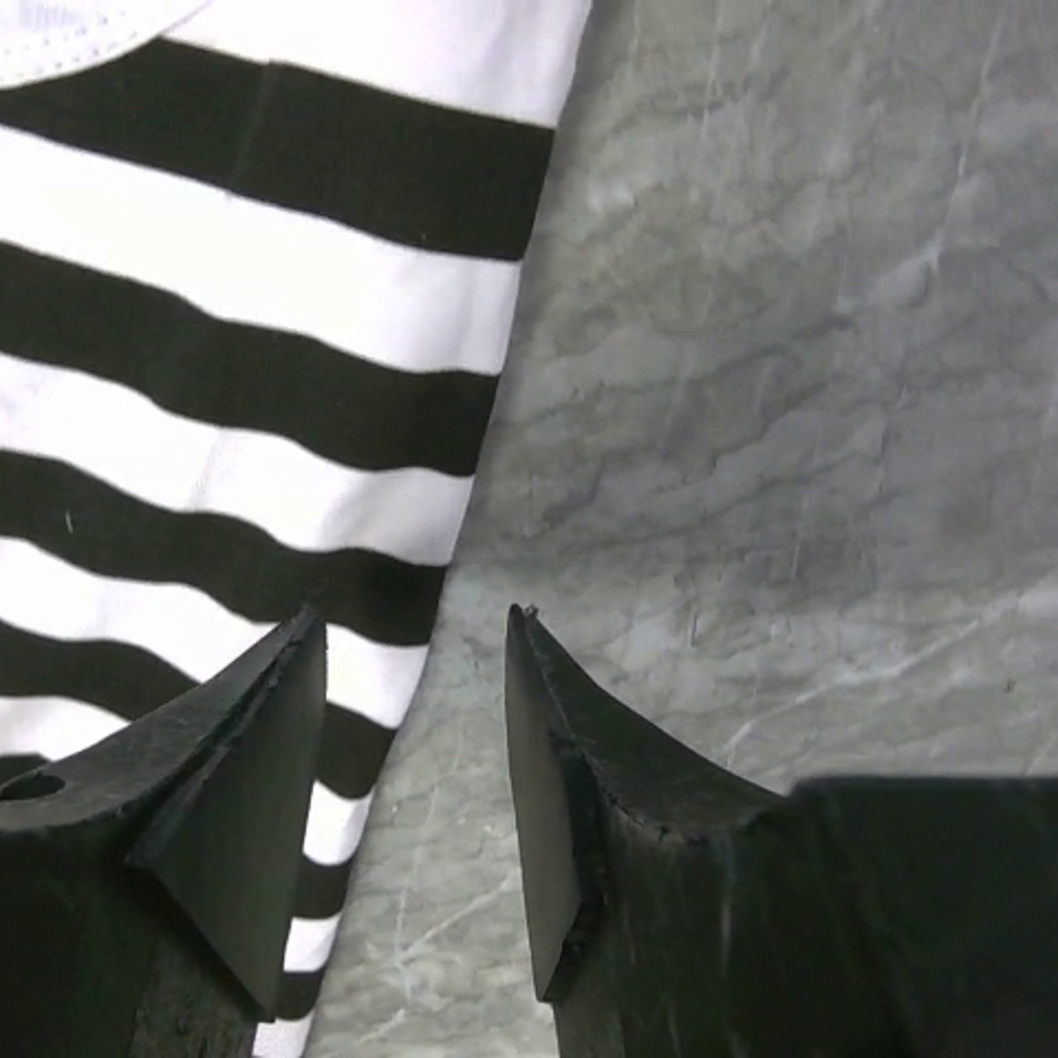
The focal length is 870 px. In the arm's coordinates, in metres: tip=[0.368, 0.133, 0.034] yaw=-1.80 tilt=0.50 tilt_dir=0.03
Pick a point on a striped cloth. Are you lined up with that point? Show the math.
Striped cloth: pixel (128, 384)
Going straight down, the gripper lands at: (429, 587)
Error right in the image ≈ -0.054 m
Error up in the image ≈ 0.039 m
Image right, in the arm's axes = (cos(yaw), sin(yaw)) = (cos(-1.80), sin(-1.80)) = (-0.227, -0.974)
Image up, in the arm's axes = (-sin(yaw), cos(yaw)) = (0.974, -0.227)
Move = error right × image right + error up × image up = -0.054 × (-0.227, -0.974) + 0.039 × (0.974, -0.227) = (0.050, 0.044) m
Target = tip + move = (0.368, 0.133) + (0.050, 0.044) = (0.418, 0.177) m
Distance to move = √(0.050² + 0.044²) = 0.067 m
Lined up (within 0.02 m)? 0.067 ≥ 0.02, so no
